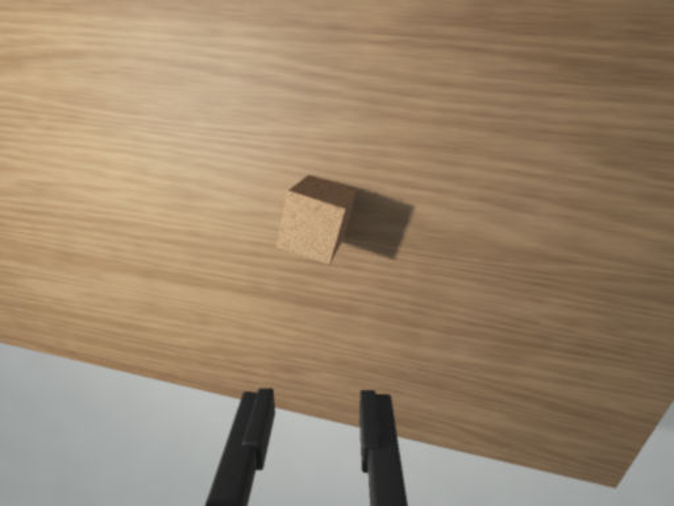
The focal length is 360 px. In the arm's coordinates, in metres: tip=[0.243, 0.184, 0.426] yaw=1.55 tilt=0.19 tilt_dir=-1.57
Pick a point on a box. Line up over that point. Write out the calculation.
Box: at (316, 218)
Spot straight below the gripper: (384, 196)
Error right in the picture ~ -0.066 m
Error up in the picture ~ -0.006 m
Picture right, in the arm's axes = (cos(yaw), sin(yaw)) = (cos(1.55), sin(1.55)) = (0.021, 1.000)
Picture up, in the arm's axes = (-sin(yaw), cos(yaw)) = (-1.000, 0.021)
Move = error right * picture right + error up * picture up = -0.066 * (0.021, 1.000) + (-0.006) * (-1.000, 0.021) = (0.005, -0.066) m
Goal = tip + move = (0.243, 0.184) + (0.005, -0.066) = (0.248, 0.118) m
Length of the move = sqrt(0.005**2 + (-0.066)**2) = 0.066 m
Lined up before moving (within 0.02 m)? 0.066 >= 0.02, so no
